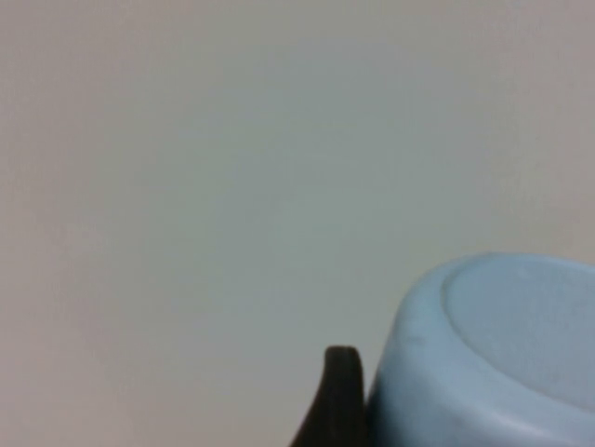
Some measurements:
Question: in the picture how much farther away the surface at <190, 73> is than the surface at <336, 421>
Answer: 21.4 cm

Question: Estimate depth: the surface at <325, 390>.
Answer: 9.5 cm

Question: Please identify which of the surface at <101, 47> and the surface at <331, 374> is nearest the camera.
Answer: the surface at <331, 374>

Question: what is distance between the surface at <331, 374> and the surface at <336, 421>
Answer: 1.5 cm

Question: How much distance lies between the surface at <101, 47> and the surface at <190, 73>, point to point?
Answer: 4.9 cm

